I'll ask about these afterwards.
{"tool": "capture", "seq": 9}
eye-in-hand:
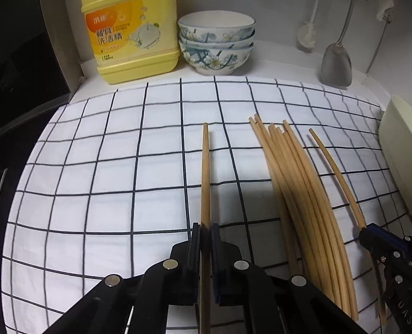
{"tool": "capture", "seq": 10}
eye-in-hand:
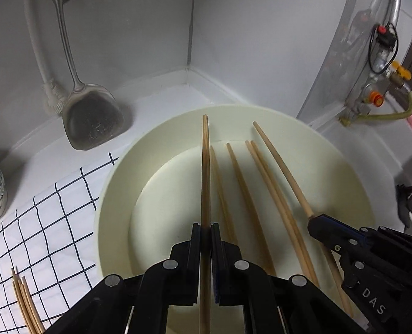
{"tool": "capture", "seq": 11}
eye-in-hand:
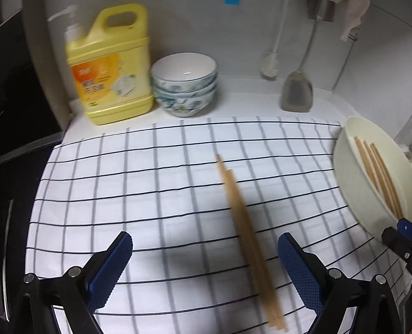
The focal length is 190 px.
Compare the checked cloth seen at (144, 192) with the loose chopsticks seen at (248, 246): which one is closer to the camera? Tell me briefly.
I'd say the loose chopsticks.

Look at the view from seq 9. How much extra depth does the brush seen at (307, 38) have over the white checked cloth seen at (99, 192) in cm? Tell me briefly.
Depth difference is 12.6 cm.

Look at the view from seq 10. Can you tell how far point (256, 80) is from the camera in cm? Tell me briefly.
That's 25.6 cm.

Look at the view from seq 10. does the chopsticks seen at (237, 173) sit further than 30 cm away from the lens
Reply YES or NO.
NO

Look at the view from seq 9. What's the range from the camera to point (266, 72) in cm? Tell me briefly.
Point (266, 72) sits about 30.5 cm away.

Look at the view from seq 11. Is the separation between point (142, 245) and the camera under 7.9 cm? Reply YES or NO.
NO

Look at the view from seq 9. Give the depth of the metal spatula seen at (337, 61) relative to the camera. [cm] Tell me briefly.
25.6 cm, roughly.

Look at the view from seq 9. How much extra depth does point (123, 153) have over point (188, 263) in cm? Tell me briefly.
10.4 cm, approximately.

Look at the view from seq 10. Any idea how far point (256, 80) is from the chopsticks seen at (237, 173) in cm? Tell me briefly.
Roughly 15.0 cm in a straight line.

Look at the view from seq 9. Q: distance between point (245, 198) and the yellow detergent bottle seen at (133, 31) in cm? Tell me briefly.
roughly 26.3 cm

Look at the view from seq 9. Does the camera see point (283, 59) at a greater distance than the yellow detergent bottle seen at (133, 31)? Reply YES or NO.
YES

